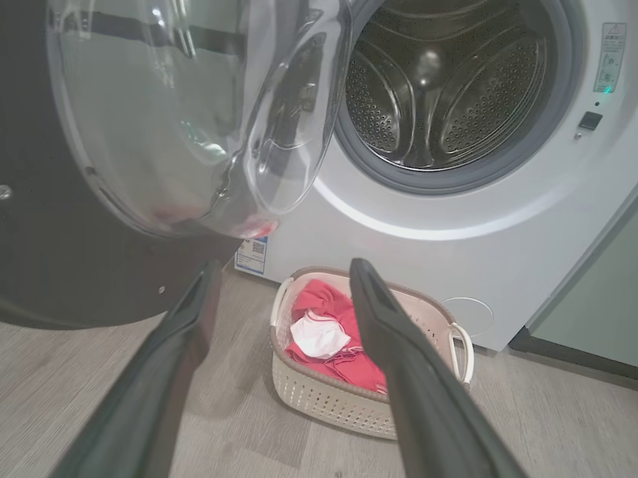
### What's the camera depth reading for point 635,425? A rough figure will do.
Around 65 cm.

### Which one is more distant from the lens: the red clothes or point 300,399?
The red clothes sit farther back.

### Find the white washing machine. Give the pixel, then the depth in centimeters.
468,219, 58 cm

### Report the depth value at the cream basket at 328,401. A rough figure will do.
Looks like 47 cm.

### Which one is closer up, point 516,378 or point 575,117?
It looks like point 575,117 is nearer.

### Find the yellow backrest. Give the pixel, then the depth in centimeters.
I don't see a yellow backrest.

